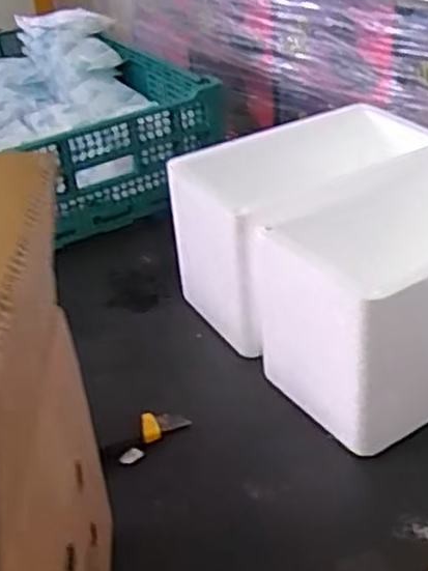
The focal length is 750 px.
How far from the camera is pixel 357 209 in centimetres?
74.9

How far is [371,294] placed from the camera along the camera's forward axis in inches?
23.51

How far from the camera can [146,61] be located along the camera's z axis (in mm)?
1281

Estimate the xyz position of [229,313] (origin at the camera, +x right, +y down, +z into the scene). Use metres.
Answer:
(0.017, 0.030, 0.819)

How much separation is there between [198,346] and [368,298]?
29.6 centimetres

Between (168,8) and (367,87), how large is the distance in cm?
56.1

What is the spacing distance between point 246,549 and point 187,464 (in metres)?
0.113

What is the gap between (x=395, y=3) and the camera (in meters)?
1.040

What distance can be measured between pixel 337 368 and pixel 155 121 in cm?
52.4

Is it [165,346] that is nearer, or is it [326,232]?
[326,232]

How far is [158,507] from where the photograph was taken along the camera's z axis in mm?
675

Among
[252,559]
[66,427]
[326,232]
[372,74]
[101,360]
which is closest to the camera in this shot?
[66,427]

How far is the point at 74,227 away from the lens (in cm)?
106.1

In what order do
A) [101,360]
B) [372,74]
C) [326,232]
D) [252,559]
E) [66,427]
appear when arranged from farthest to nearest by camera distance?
[372,74], [101,360], [326,232], [252,559], [66,427]

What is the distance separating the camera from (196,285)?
0.844 meters

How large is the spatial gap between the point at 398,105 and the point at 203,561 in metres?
0.752

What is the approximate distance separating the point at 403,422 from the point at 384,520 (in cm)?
10.0

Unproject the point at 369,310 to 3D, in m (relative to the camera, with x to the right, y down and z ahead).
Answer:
(0.125, 0.020, 0.604)

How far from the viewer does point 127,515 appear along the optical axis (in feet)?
2.188

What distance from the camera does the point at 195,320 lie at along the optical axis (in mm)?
880

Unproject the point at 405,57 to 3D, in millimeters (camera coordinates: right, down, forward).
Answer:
(274, -325, 1073)

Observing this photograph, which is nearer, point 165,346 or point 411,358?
point 411,358

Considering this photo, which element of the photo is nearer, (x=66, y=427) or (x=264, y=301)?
(x=66, y=427)
